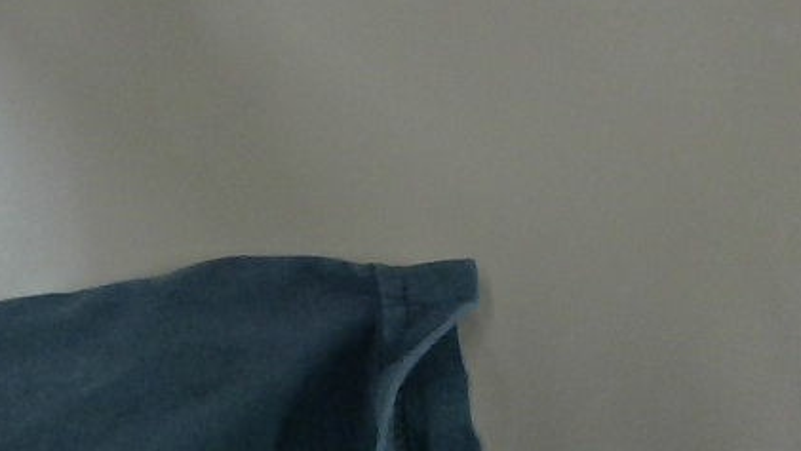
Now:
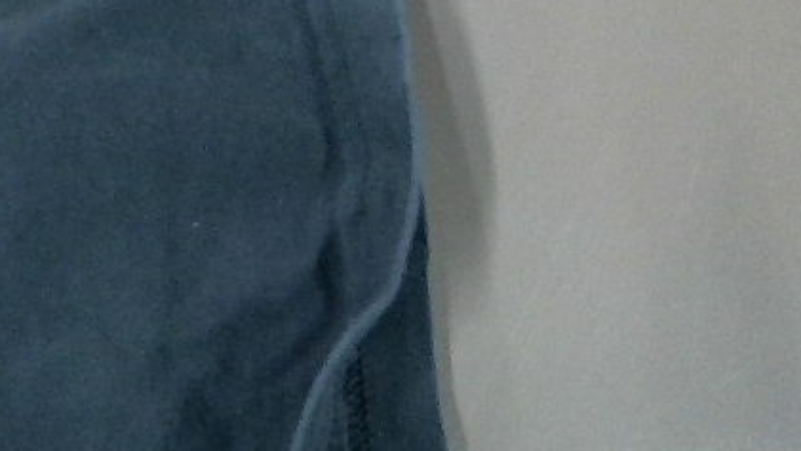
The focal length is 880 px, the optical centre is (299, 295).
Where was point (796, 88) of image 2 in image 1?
out of view
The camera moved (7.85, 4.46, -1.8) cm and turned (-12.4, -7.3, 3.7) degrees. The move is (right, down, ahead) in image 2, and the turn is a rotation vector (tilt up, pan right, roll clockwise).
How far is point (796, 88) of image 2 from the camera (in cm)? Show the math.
In image 1: out of view, so can't triangulate
Depth ~ 21.4 cm
